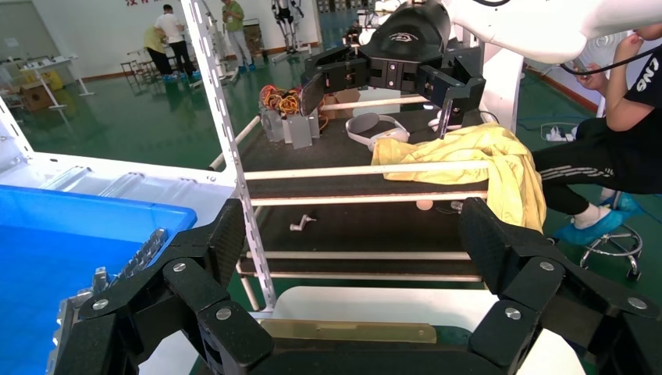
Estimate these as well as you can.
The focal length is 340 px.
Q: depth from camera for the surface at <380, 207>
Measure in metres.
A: 1.769m from the camera.
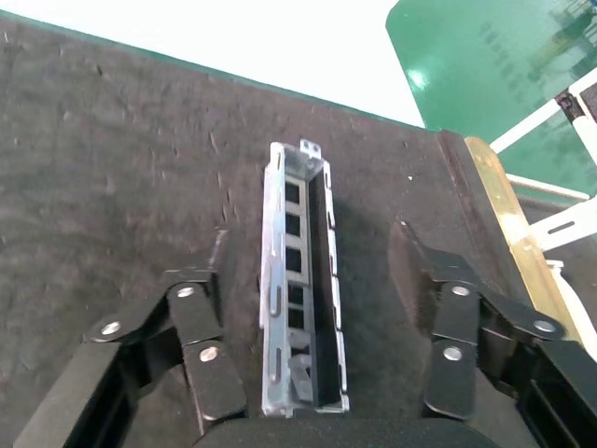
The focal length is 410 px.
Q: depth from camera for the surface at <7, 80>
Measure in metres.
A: 0.180m from the camera.
